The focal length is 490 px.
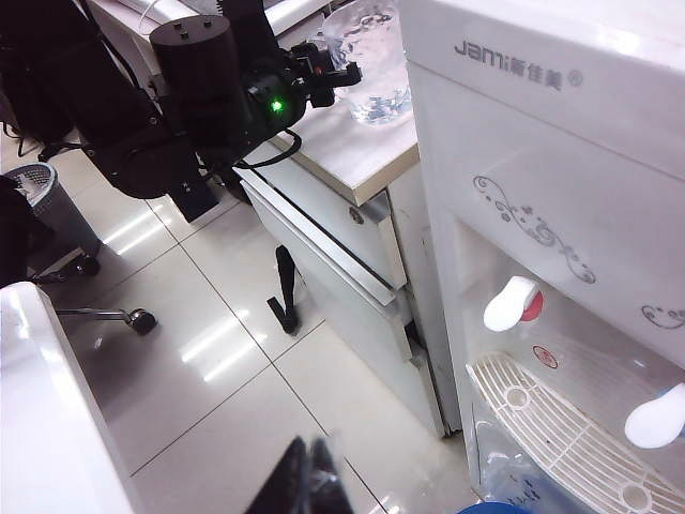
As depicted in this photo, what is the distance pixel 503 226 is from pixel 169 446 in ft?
3.776

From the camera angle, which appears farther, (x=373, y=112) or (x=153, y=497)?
(x=153, y=497)

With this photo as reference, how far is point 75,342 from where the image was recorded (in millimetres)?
1487

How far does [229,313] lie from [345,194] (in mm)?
1016

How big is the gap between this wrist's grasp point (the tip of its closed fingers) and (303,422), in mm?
1107

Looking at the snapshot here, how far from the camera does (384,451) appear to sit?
1.053 metres

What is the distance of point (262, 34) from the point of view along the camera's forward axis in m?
0.436

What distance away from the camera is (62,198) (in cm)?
159.0

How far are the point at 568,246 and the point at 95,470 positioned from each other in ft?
1.191

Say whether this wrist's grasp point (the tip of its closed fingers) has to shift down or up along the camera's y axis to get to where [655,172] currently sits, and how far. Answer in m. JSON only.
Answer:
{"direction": "up", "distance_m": 0.068}

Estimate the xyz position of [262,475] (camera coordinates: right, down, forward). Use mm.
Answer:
(-191, 490, 1087)

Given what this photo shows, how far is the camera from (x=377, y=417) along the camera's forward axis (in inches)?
43.42

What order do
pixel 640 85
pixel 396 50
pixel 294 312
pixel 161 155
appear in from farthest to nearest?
pixel 294 312, pixel 396 50, pixel 161 155, pixel 640 85

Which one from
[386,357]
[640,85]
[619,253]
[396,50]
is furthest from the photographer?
[386,357]

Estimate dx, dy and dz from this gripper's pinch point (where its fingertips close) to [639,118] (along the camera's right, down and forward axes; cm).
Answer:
(11.4, -8.7, 8.1)

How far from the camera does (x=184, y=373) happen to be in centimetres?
131.7

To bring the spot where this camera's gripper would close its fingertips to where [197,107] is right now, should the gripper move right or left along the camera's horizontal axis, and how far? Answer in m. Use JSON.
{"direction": "left", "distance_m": 0.106}

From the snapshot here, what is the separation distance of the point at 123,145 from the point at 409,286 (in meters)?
0.379

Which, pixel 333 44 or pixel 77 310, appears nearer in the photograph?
pixel 333 44

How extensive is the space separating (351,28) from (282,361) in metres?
0.951

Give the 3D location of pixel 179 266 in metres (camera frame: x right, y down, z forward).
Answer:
(-0.551, 0.034, 1.586)

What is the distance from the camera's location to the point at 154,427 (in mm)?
1234

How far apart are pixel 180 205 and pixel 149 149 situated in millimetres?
1366

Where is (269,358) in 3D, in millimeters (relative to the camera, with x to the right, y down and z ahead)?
(-209, 270, 1280)

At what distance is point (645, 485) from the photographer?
0.407m

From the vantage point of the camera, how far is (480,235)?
1.103 feet
